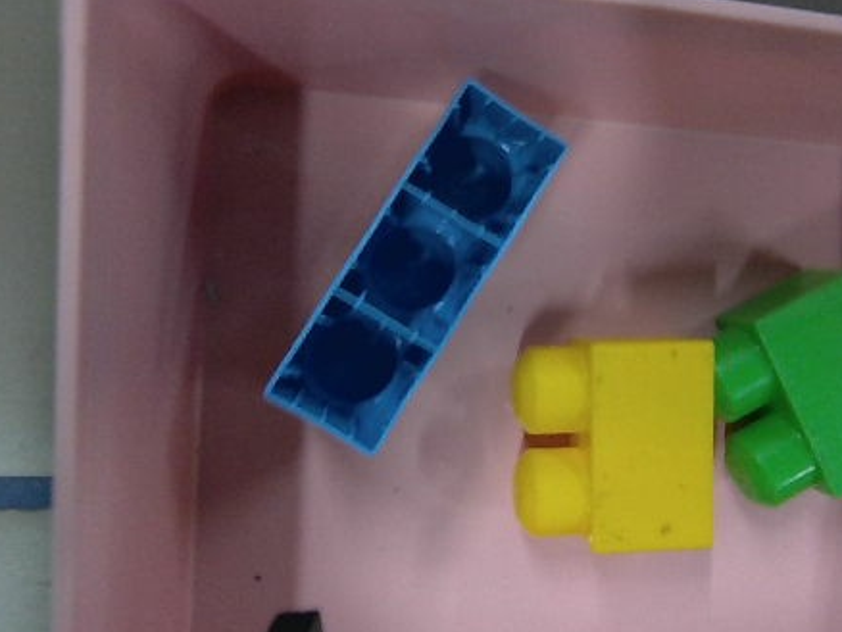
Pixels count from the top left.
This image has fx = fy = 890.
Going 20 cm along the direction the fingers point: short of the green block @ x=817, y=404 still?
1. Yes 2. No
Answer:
2. No
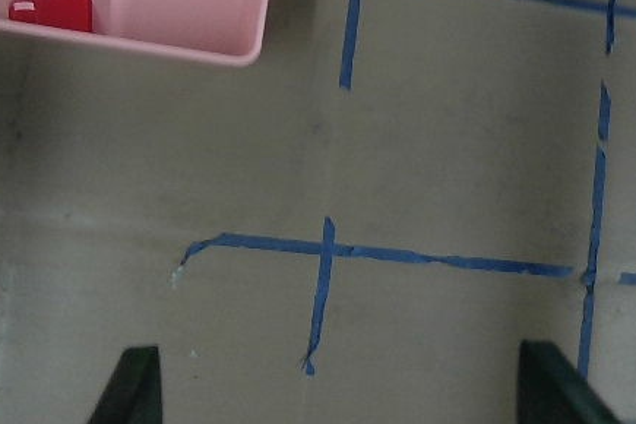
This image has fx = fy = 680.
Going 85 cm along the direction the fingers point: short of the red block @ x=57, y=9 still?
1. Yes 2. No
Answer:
2. No
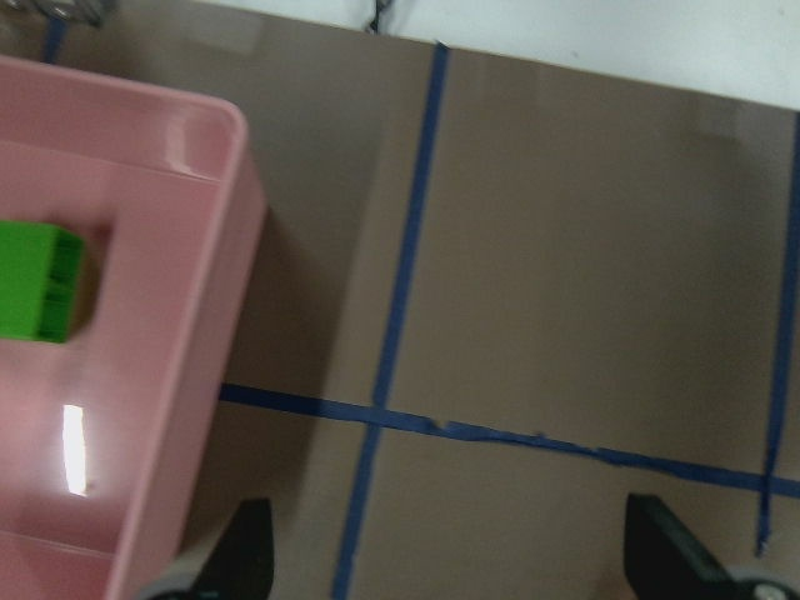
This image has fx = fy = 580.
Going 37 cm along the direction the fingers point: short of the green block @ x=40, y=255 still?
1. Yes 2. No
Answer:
2. No
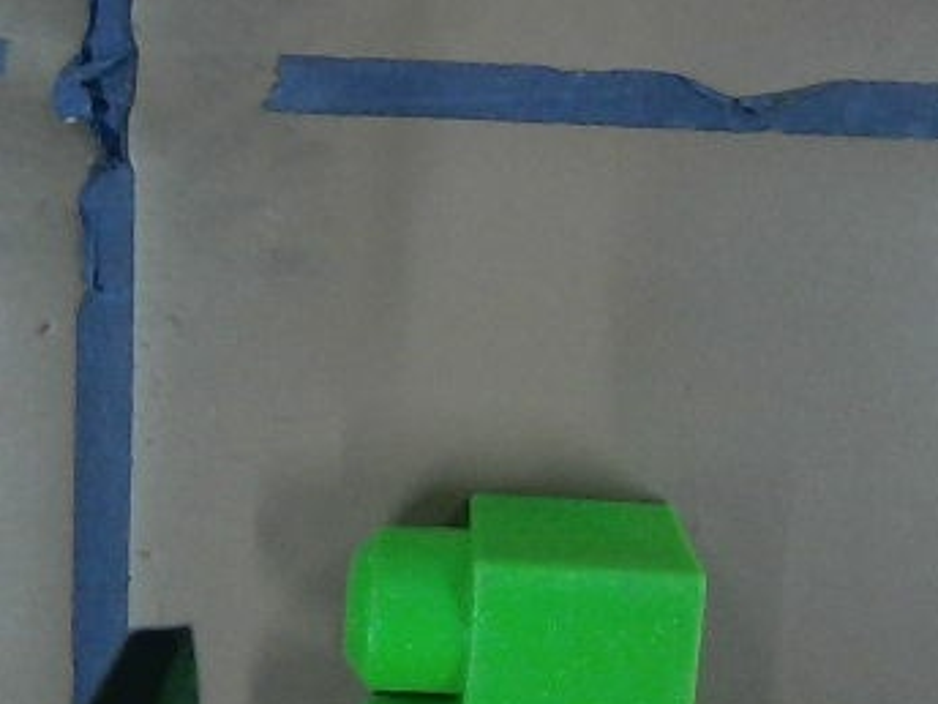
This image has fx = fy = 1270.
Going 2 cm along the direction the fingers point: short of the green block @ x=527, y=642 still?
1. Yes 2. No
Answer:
1. Yes
